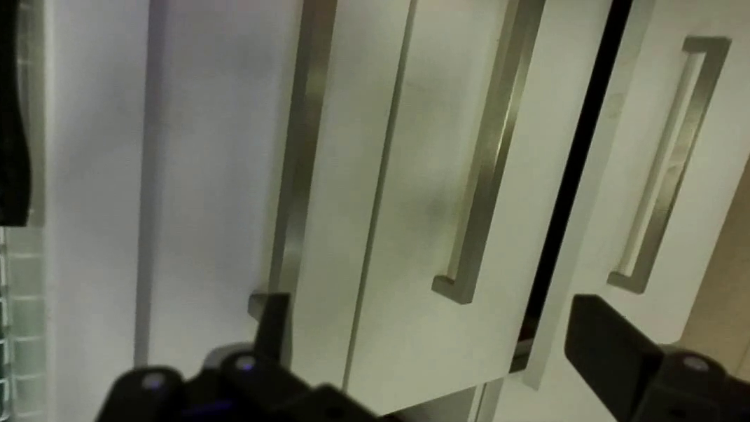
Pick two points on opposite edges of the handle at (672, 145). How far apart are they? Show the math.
Real span ≈ 24.9 cm
Endpoints: (625, 289), (709, 37)
Span in the image = sqrt((709 - 625)^2 + (289 - 37)^2) = 266 px
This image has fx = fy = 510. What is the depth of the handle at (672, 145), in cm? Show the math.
Depth = focal length * real span / span in the image = 510 * 24.9 / 266 = 47.7 cm
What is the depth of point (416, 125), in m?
0.34
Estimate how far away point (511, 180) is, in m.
0.43
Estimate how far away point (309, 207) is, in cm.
31.1
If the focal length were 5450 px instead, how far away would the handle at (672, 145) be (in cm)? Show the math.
Depth = focal length * real span / span in the image = 5450 * 24.9 / 266 = 510.2 cm
